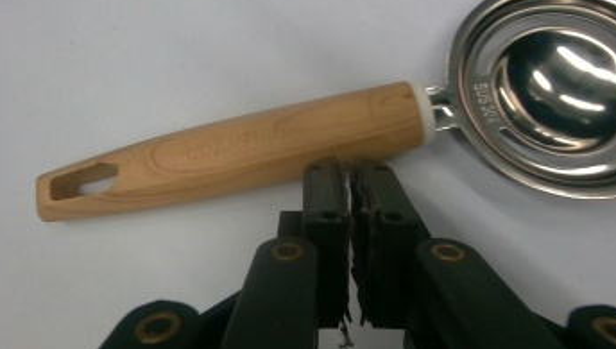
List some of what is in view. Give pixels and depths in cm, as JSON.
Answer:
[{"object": "slotted steel spoon", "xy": [566, 85], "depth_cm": 12.3}, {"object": "wooden handle", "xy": [240, 145], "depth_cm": 11.2}]

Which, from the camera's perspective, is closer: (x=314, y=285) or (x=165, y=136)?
(x=314, y=285)

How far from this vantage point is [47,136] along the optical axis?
136mm

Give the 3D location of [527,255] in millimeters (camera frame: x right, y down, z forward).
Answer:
(66, 24, 117)

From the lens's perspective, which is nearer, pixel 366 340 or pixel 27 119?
pixel 366 340

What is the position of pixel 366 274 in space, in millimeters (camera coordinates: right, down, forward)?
(12, 20, 78)

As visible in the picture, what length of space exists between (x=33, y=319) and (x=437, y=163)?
137 millimetres

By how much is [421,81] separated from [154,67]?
9.6 centimetres

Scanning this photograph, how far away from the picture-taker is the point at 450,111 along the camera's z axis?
121mm

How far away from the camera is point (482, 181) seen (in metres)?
0.124

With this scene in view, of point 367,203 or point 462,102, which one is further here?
point 462,102

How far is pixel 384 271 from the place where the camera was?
0.246ft

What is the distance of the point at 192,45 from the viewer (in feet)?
0.472

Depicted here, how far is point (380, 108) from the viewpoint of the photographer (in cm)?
11.2

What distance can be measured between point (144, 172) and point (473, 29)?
0.375ft

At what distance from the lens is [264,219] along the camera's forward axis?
12.4 centimetres

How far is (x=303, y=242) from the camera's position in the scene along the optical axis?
2.94 inches

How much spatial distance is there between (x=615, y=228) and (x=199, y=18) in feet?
0.516
